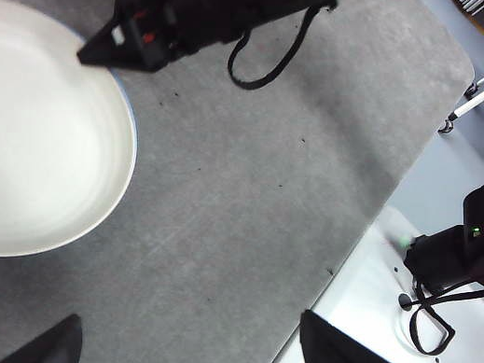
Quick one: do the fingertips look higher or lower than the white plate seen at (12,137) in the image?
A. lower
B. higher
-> A
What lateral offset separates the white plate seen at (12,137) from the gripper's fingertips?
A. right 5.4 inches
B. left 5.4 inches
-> B
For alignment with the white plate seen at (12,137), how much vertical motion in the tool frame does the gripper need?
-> Up 0.7 inches.
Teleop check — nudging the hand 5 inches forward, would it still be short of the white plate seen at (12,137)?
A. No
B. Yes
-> B
